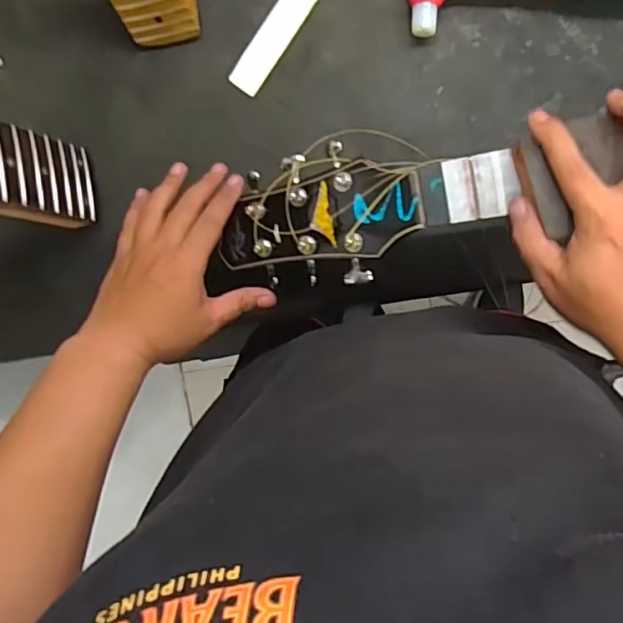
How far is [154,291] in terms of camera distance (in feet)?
1.394

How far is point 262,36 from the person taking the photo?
19.21 inches

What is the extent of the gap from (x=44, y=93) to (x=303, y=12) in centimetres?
23.3

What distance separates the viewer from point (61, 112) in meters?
0.496

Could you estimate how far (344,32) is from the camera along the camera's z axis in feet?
1.586

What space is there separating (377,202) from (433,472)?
0.250 meters

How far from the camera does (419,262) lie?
506mm

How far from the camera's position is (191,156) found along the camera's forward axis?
1.652ft

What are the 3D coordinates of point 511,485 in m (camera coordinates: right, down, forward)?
(0.071, 0.061, 0.197)

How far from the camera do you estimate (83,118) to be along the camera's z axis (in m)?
0.500

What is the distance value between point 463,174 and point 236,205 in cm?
17.4

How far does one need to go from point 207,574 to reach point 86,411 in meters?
0.246

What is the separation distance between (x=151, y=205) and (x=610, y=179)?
0.335m

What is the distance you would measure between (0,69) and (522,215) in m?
0.447

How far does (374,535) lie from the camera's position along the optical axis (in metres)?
0.170

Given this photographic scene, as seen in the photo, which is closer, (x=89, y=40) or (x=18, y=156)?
(x=18, y=156)

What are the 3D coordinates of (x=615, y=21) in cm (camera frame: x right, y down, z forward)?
(26.0, -24.7, 46.2)

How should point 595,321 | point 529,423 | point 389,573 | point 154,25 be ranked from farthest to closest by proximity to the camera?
point 154,25
point 595,321
point 529,423
point 389,573

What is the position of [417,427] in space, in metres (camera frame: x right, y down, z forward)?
(0.043, 0.046, 0.226)

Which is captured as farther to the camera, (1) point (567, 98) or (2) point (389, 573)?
(1) point (567, 98)

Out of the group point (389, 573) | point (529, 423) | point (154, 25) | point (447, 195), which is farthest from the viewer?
point (154, 25)

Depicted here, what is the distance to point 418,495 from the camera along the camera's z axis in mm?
189
